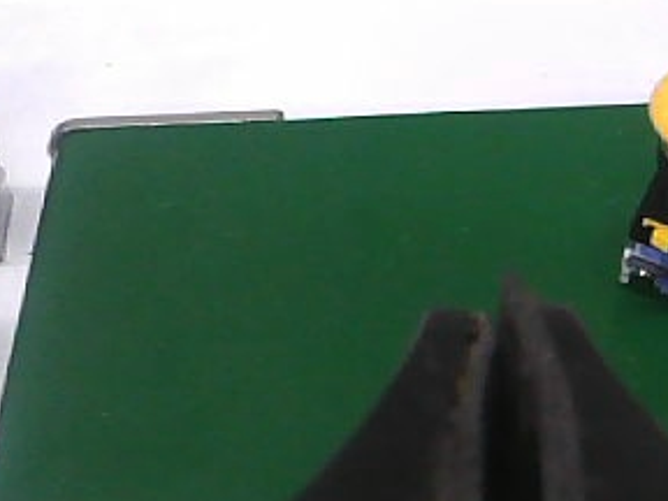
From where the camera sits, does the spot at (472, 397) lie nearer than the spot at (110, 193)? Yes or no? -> yes
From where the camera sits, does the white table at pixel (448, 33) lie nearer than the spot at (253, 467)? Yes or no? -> no
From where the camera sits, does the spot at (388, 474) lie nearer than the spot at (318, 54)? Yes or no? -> yes
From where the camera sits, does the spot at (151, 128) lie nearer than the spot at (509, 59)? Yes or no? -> yes
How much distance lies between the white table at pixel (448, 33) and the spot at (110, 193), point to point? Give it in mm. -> 207 millimetres
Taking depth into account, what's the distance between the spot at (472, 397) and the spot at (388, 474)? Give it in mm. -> 14 millimetres
